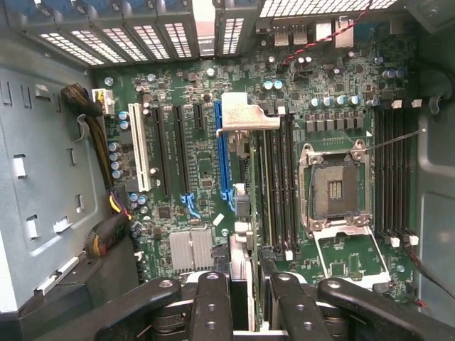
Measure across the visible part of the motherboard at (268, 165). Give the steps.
Actual size ≈ 31.6 cm
Endpoints: (112, 167), (414, 164)
Size in the image = √((414 - 112)² + (167 - 164)²) = 302 px
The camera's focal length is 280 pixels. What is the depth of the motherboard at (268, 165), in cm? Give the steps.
Distance from the camera = focal length · actual size / size in the image = 280 · 31.6 / 302 = 29.3 cm
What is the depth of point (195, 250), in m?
0.295
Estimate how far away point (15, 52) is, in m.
0.171
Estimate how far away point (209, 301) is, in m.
0.093
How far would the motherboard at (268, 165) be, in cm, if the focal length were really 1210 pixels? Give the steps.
Distance from the camera = focal length · actual size / size in the image = 1210 · 31.6 / 302 = 126.6 cm
